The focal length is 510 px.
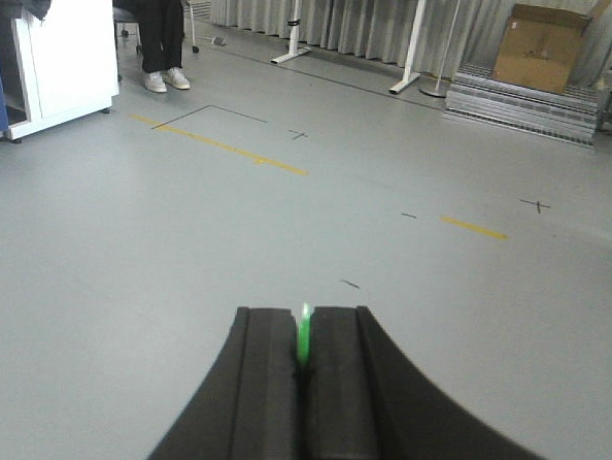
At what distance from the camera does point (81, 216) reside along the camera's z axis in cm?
194.5

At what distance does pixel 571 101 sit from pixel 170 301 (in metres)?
3.153

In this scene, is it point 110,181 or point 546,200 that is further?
point 546,200

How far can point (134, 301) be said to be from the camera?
1.583 metres

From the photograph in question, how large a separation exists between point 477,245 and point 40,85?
209.1cm

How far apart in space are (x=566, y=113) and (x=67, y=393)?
340.9cm

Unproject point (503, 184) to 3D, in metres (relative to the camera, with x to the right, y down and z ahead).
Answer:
(1.033, -0.242, 2.675)

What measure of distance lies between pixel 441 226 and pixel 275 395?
2.214 meters

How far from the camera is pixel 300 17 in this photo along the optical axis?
4.210m

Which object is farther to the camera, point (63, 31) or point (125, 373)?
point (63, 31)

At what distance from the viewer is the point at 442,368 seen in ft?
4.972

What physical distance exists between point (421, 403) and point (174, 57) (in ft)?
11.534

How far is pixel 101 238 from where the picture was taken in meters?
1.835

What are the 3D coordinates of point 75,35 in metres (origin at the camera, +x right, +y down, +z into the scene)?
(-1.109, -0.938, 2.418)

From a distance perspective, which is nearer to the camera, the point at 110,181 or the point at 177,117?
the point at 110,181

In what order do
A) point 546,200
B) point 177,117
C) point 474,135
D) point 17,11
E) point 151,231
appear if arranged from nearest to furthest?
point 151,231, point 17,11, point 546,200, point 177,117, point 474,135

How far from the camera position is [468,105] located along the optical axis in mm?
3571

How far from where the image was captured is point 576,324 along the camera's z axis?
1768mm

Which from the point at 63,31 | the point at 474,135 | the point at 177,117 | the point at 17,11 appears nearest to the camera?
the point at 17,11

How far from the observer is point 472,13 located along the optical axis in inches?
157.15

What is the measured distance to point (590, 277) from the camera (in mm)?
2025

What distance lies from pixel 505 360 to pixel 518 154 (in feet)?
6.079

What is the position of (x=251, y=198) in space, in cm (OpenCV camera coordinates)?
(-23.8, -13.9, 222.0)
